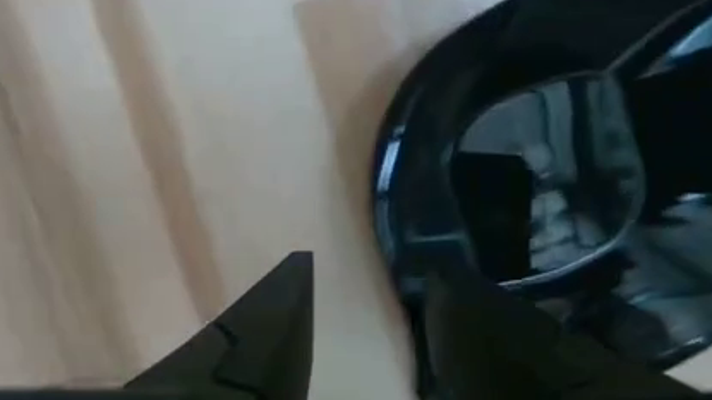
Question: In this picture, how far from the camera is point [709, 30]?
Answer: 4.5 inches

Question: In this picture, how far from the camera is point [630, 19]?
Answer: 4.5 inches

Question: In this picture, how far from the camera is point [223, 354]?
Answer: 2.6 inches

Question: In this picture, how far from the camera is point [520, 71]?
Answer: 4.7 inches

